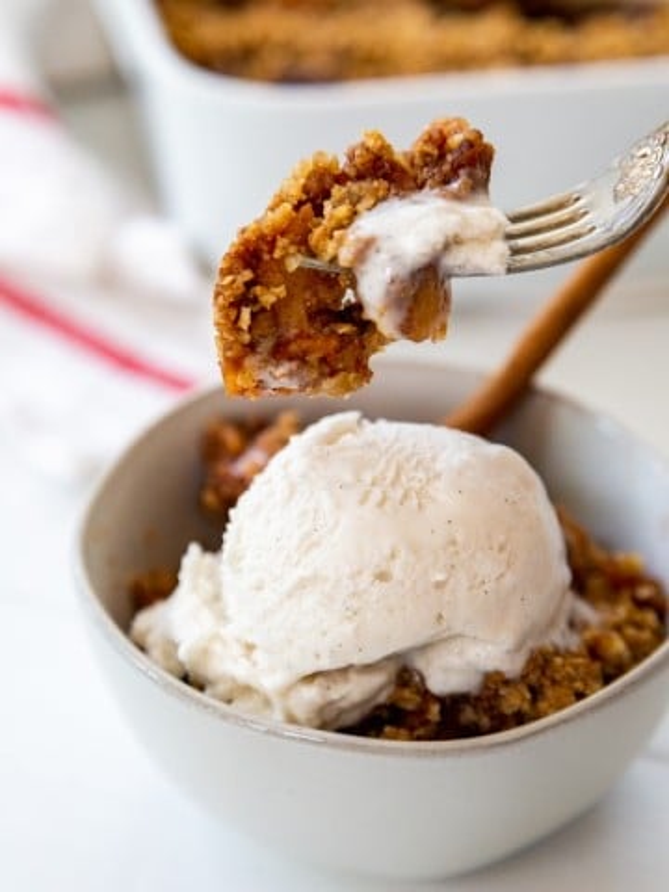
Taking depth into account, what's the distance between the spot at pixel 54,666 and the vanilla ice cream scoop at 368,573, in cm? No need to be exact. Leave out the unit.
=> 10
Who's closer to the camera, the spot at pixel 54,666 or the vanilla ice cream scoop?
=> vanilla ice cream scoop
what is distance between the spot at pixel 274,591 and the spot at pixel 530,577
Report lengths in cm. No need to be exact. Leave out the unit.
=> 4
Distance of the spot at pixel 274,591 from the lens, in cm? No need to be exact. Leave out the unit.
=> 38
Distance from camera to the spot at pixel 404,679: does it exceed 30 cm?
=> yep
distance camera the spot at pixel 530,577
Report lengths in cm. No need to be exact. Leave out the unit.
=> 38
